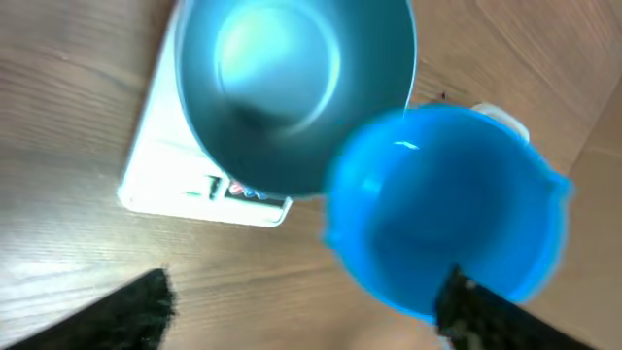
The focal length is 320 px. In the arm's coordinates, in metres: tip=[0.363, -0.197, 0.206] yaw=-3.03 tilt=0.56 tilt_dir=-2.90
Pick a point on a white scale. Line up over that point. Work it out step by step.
White scale: pixel (176, 185)
Going straight down, the gripper lands at: (181, 138)
Error right in the picture ≈ -0.010 m
Error up in the picture ≈ -0.040 m
Picture right, in the arm's axes = (cos(yaw), sin(yaw)) = (cos(-3.03), sin(-3.03)) = (-0.994, -0.111)
Picture up, in the arm's axes = (-sin(yaw), cos(yaw)) = (0.111, -0.994)
Move = error right × picture right + error up × picture up = -0.010 × (-0.994, -0.111) + (-0.040) × (0.111, -0.994) = (0.006, 0.041) m
Target = tip + move = (0.363, -0.197) + (0.006, 0.041) = (0.369, -0.156) m
Distance to move = √(0.006² + 0.041²) = 0.041 m
Lined up to begin with (within 0.02 m)? 0.041 ≥ 0.02, so no
